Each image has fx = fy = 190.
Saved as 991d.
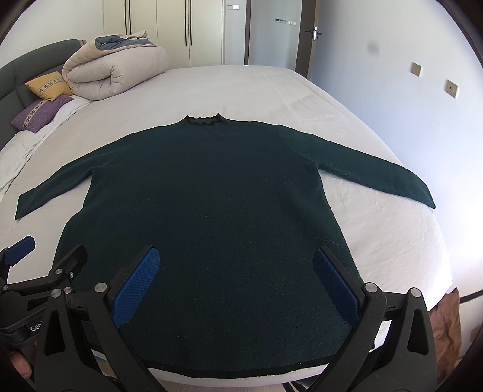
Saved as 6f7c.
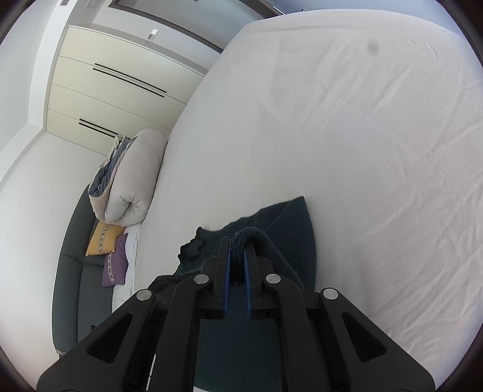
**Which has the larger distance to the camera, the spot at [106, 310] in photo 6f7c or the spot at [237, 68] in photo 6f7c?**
spot at [106, 310] in photo 6f7c

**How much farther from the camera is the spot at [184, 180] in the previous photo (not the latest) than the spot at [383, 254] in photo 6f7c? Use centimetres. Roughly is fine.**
26

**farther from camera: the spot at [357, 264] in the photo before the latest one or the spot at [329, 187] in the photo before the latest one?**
spot at [329, 187] in the photo before the latest one

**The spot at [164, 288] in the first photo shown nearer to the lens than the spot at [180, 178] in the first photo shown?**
Yes

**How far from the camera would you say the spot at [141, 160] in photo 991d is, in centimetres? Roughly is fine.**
45

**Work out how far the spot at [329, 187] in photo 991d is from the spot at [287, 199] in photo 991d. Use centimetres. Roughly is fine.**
14

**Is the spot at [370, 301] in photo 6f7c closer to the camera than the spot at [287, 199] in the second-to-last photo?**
Yes

